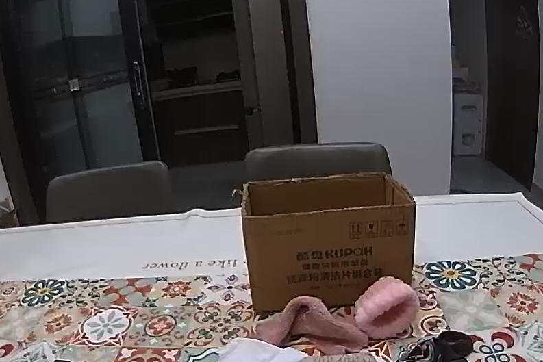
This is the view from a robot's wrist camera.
Of the two objects, the cardboard box at (322,237) and the pink fluffy slipper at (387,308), the one with the shorter real length is the pink fluffy slipper.
To reach the horizontal middle of the picture, the pink fluffy slipper must slide left.
Looking at the image, the pink fluffy slipper is positioned relative to the cardboard box at (322,237) in this vertical direction: down.
